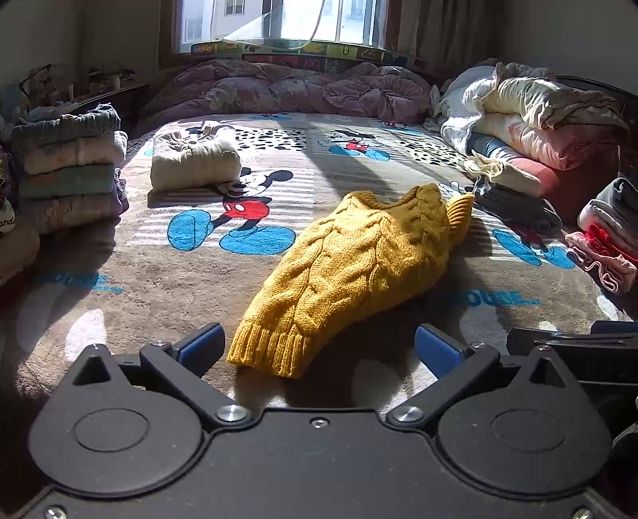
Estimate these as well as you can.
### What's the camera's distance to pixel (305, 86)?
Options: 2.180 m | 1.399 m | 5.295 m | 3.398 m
1.399 m

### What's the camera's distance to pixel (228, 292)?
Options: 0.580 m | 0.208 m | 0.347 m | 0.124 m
0.347 m

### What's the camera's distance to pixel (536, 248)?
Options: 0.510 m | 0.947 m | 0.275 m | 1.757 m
0.510 m

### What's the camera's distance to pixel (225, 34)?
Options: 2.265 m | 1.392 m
1.392 m

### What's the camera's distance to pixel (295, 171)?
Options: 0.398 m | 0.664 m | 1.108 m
0.664 m

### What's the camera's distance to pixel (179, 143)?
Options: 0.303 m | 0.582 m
0.582 m

